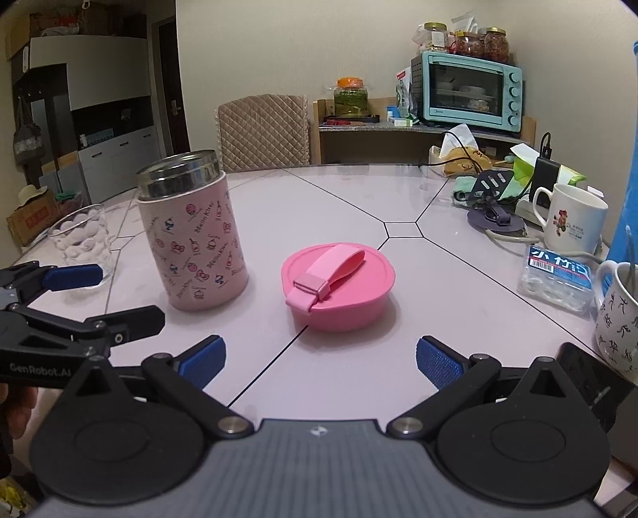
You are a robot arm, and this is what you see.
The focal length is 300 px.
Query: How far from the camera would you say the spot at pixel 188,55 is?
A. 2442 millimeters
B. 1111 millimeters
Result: B
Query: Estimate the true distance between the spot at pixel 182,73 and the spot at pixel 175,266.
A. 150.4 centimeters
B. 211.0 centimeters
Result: A
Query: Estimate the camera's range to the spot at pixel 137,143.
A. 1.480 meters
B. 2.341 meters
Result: B
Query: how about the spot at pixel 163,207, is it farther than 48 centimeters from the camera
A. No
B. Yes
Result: A
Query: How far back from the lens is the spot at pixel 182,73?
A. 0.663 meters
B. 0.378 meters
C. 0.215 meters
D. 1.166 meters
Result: D
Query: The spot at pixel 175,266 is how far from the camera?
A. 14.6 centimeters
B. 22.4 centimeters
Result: B
